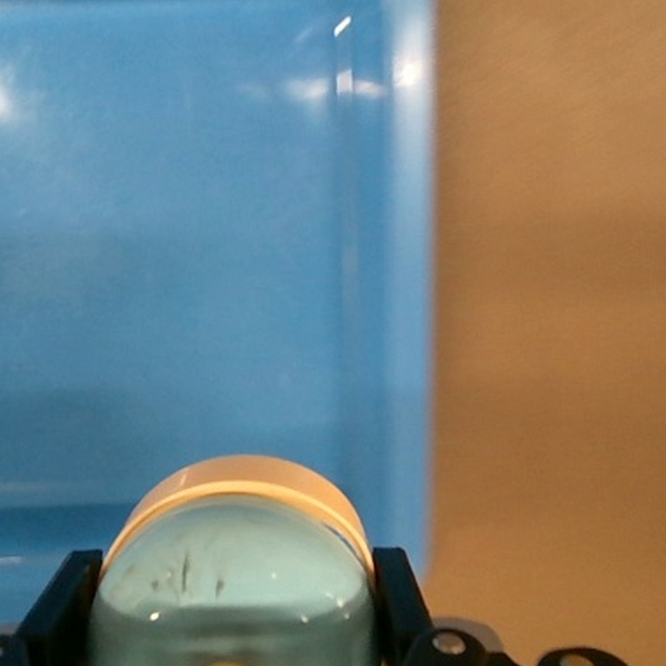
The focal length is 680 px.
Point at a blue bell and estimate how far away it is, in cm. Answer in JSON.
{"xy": [233, 579], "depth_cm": 12.1}
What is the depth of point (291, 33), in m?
0.236
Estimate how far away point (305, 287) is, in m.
0.259
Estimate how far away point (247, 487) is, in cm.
14.0
